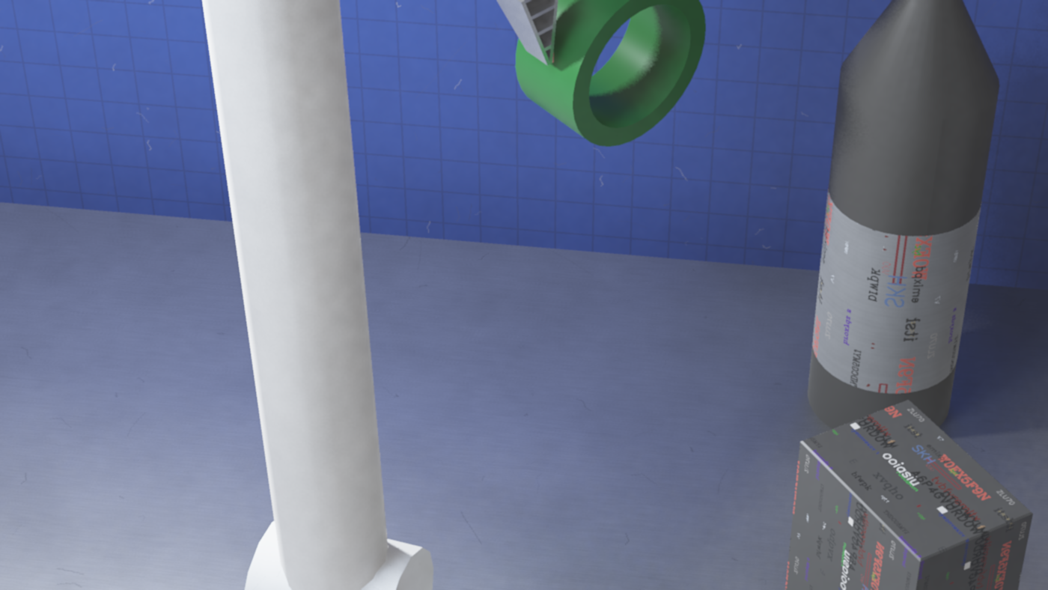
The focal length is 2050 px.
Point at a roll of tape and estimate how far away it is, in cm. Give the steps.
Location: (629, 74)
Endpoints: (516, 73), (694, 73)
Size in pixels = 694 - 516 = 178 px
True size ~ 10.5 cm
Distance from the camera = focal length * true size / size in pixels = 2050 * 10.5 / 178 = 120.9 cm
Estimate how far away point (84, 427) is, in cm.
126.5
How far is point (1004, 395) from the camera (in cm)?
128.5
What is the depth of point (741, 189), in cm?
142.4
